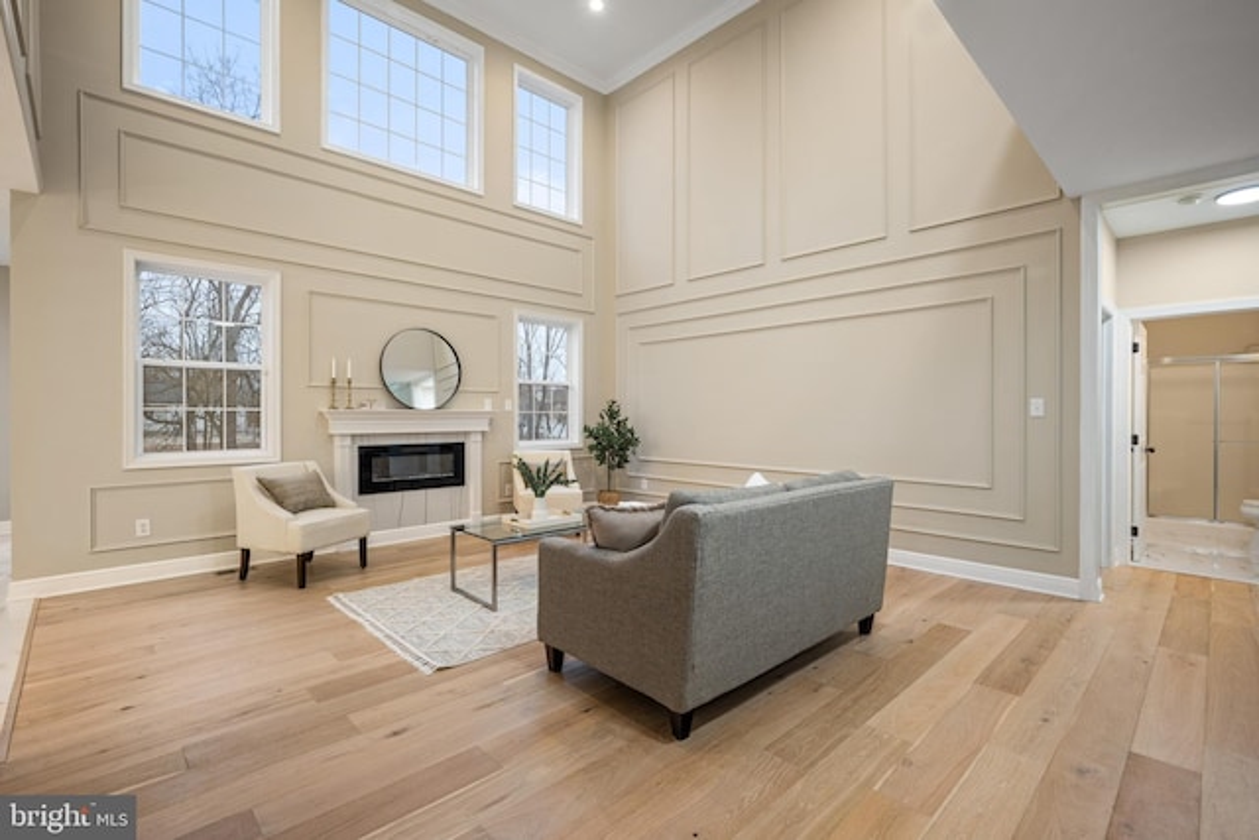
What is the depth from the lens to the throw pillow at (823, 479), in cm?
279.0
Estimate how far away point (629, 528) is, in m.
2.326
